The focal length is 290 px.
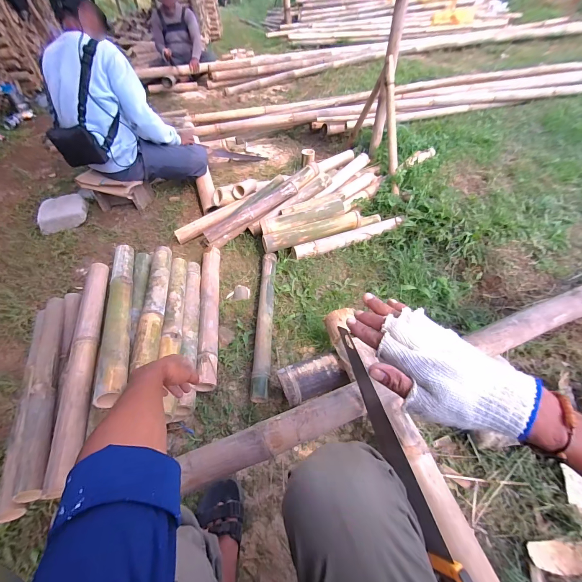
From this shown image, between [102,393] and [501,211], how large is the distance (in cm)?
151.5

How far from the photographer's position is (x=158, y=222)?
1.531 meters

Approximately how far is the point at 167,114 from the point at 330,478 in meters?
2.815

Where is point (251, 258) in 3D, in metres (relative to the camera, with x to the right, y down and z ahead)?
(-0.174, -0.144, 1.278)

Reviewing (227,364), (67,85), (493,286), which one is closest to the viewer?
(227,364)

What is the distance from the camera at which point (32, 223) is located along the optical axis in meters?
1.559

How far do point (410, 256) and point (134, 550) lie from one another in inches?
45.38

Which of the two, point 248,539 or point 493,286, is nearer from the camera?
point 248,539

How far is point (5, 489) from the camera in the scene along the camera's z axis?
23.19 inches

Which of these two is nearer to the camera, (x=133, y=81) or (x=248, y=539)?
(x=248, y=539)

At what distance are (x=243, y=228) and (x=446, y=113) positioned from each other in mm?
1861

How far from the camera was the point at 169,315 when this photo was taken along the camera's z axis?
88.1cm

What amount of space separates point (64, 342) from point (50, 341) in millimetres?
42

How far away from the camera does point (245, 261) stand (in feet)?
4.186

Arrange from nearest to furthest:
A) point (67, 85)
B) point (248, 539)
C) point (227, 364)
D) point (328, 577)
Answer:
point (328, 577) < point (248, 539) < point (227, 364) < point (67, 85)

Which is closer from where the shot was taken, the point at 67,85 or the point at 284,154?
the point at 67,85

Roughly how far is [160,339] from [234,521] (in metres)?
0.469

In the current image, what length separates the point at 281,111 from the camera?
2141 millimetres

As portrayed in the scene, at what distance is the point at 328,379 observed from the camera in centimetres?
79.0

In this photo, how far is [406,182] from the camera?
4.766 ft

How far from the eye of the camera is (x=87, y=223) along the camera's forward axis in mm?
1538

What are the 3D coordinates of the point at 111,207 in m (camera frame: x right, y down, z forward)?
(-1.013, -0.474, 1.642)

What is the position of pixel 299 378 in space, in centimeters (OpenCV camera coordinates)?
(2.2, 23.7, 79.0)
